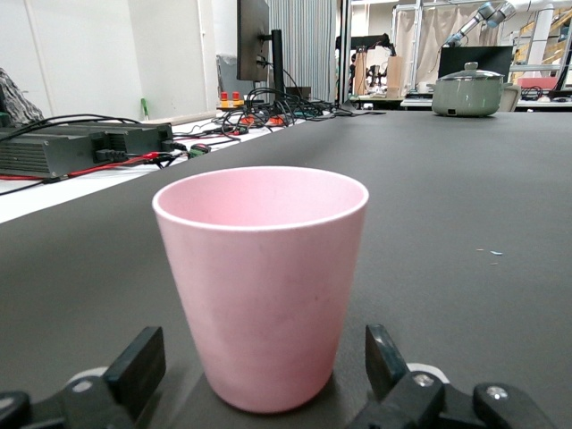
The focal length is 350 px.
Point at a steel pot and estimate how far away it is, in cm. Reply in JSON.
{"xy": [471, 91], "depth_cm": 125.1}
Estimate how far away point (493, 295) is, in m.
0.20
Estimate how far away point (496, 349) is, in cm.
16.2
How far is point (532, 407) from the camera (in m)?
0.09
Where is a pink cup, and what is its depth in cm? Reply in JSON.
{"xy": [261, 240], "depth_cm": 9.3}
